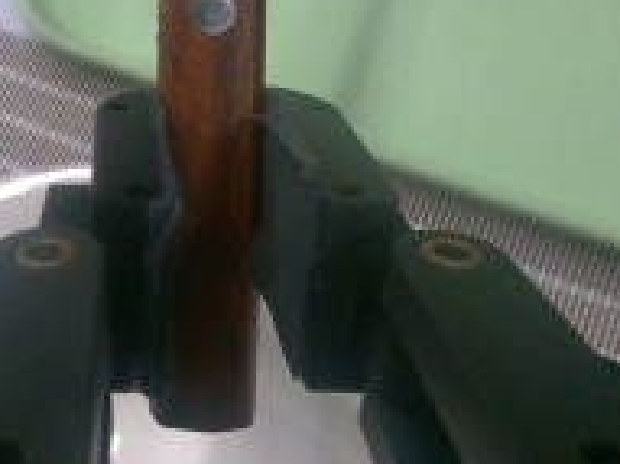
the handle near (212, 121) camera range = 4 inches
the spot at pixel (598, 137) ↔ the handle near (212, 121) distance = 5 inches
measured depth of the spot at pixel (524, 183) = 7 inches
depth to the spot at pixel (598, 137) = 7 inches
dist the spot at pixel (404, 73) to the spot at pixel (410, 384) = 5 inches
